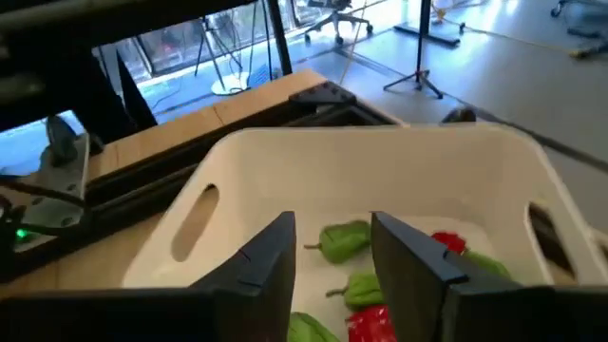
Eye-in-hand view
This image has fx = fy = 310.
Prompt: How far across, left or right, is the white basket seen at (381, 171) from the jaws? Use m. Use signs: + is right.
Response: 0.038

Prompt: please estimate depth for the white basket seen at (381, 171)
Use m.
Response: 0.209

